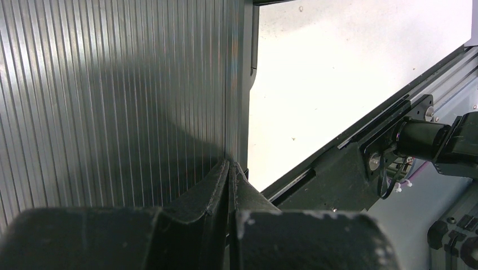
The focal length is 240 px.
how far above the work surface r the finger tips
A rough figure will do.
Approx. 10 centimetres.
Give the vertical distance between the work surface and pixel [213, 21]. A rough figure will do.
Approx. 9 centimetres.
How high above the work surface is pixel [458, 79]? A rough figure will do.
Approx. 0 centimetres.
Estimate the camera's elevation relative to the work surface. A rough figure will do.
Approx. 23 centimetres.
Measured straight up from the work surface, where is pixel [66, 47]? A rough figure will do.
Approx. 9 centimetres.
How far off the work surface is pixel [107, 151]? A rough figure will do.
Approx. 9 centimetres.
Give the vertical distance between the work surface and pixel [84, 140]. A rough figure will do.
Approx. 9 centimetres.
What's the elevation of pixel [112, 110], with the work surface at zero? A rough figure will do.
Approx. 9 centimetres.
